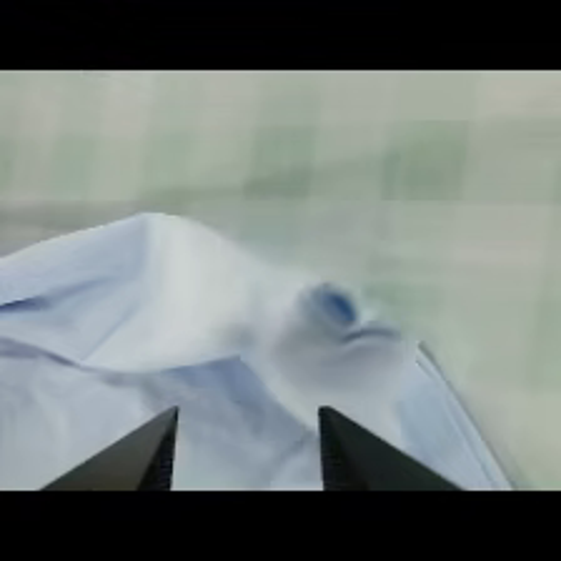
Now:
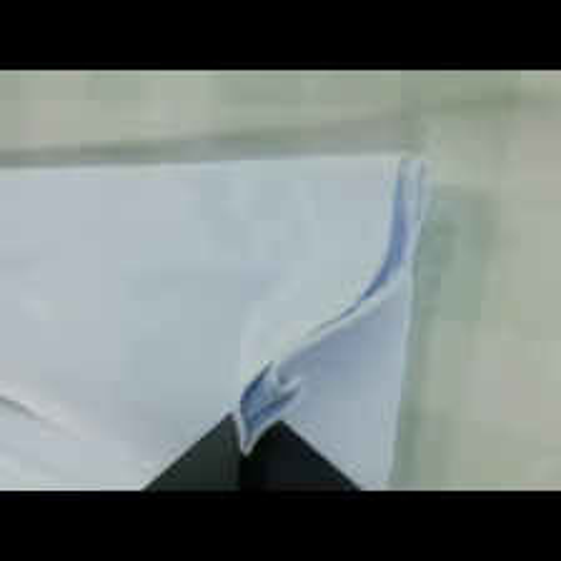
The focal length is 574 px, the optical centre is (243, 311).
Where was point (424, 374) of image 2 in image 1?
out of view
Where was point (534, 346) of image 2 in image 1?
out of view
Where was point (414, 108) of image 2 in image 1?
out of view
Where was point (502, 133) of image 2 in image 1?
out of view
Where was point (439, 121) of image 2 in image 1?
out of view
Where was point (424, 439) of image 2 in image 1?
out of view
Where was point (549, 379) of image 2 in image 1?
out of view
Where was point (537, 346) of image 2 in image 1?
out of view
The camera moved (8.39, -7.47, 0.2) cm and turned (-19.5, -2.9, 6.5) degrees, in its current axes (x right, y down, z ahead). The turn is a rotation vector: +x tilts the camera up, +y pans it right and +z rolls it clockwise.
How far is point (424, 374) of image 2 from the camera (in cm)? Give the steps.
In image 1: out of view, so can't triangulate
Depth ≈ 23.4 cm
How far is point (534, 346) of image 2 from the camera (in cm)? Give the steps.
In image 1: out of view, so can't triangulate
Depth ≈ 20.9 cm
